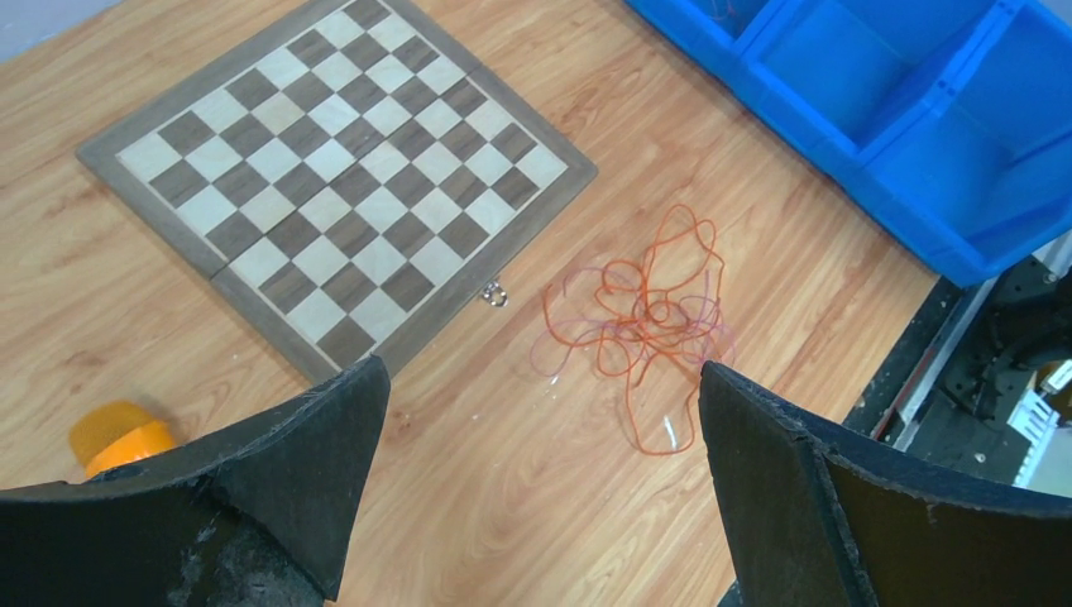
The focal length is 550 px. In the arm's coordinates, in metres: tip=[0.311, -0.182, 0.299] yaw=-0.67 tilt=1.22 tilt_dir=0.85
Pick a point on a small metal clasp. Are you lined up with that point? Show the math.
Small metal clasp: pixel (493, 294)
Going straight down, the gripper lands at: (486, 450)
Error right in the image ~ 0.000 m
Error up in the image ~ 0.126 m
Image right, in the arm's axes = (cos(yaw), sin(yaw)) = (cos(-0.67), sin(-0.67)) = (0.784, -0.621)
Image up, in the arm's axes = (-sin(yaw), cos(yaw)) = (0.621, 0.784)
Move = error right * image right + error up * image up = 0.000 * (0.784, -0.621) + 0.126 * (0.621, 0.784) = (0.078, 0.099) m
New position = tip + move = (0.311, -0.182) + (0.078, 0.099) = (0.389, -0.083) m
Distance to move = sqrt(0.078**2 + 0.099**2) = 0.126 m
Lined up (within 0.02 m)? 0.126 >= 0.02, so no
